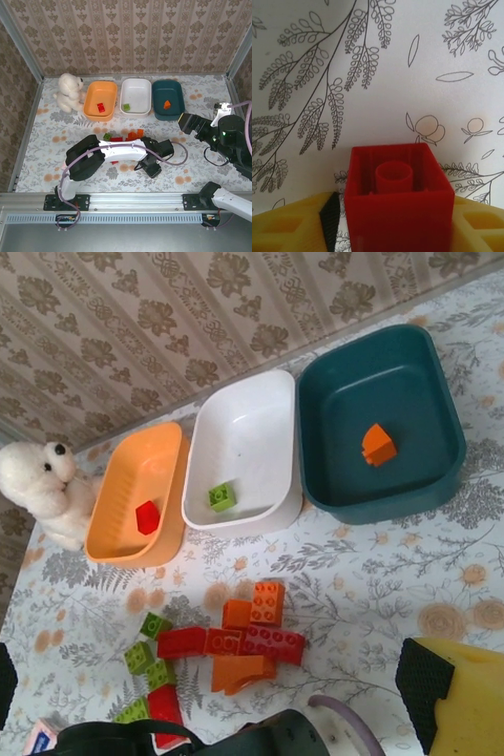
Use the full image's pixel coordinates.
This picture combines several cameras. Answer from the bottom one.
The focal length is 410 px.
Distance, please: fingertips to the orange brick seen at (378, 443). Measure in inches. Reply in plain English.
Distance is 17.3 inches.
